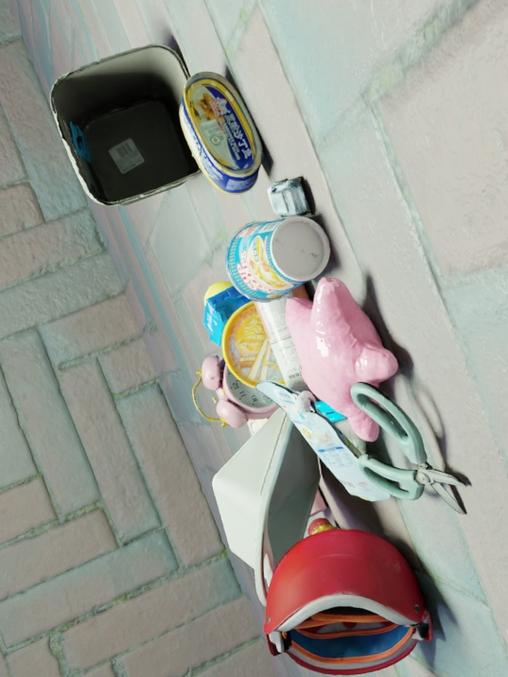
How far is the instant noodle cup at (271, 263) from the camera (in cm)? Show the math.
Edge pixels: (225, 257), (330, 257)
Physical size across the view ≈ 11.8 cm
Apparent size = 330 - 225 = 105 px
Focal length ≈ 870 px
Distance = focal length · physical size / apparent size = 870 · 11.8 / 105 = 97.8 cm
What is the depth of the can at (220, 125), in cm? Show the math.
Edge pixels: (195, 73), (245, 191)
Physical size across the view ≈ 15.4 cm
Apparent size = √((245 - 195)² + (191 - 73)²) = 128 px
Distance = focal length · physical size / apparent size = 870 · 15.4 / 128 = 104.7 cm
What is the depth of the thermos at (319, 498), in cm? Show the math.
Edge pixels: (260, 419), (324, 517)
Physical size across the view ≈ 19.3 cm
Apparent size = √((324 - 260)² + (517 - 419)²) = 117 px
Distance = focal length · physical size / apparent size = 870 · 19.3 / 117 = 143.5 cm
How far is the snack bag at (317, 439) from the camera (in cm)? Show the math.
Edge pixels: (274, 382), (378, 501)
Physical size across the view ≈ 19.0 cm
Apparent size = √((378 - 274)² + (501 - 382)²) = 158 px
Distance = focal length · physical size / apparent size = 870 · 19.0 / 158 = 104.6 cm
